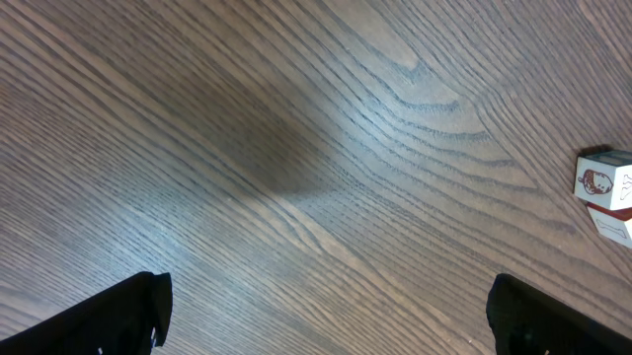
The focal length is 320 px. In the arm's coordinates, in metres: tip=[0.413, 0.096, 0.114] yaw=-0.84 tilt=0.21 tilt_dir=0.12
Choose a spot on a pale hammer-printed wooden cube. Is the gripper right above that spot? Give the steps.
Pale hammer-printed wooden cube: pixel (604, 168)
Going straight down, the gripper lands at: (293, 178)
Gap right in the image ≈ 0.201 m
Gap up in the image ≈ 0.010 m
Image right, in the arm's axes = (cos(yaw), sin(yaw)) = (cos(-0.84), sin(-0.84)) = (0.667, -0.745)
Image up, in the arm's axes = (-sin(yaw), cos(yaw)) = (0.745, 0.667)
Move = gap right × image right + gap up × image up = 0.201 × (0.667, -0.745) + 0.010 × (0.745, 0.667) = (0.142, -0.143) m
Goal = tip + move = (0.413, 0.096) + (0.142, -0.143) = (0.555, -0.047) m
Length of the move = √(0.142² + (-0.143)²) = 0.202 m
Lined up (within 0.02 m)? 0.202 ≥ 0.02, so no
